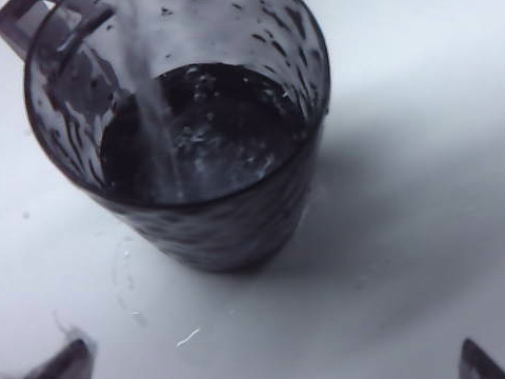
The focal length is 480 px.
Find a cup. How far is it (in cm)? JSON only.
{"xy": [216, 17], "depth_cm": 15.5}
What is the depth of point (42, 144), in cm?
11.4
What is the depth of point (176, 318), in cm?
18.9
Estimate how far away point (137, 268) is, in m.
0.195
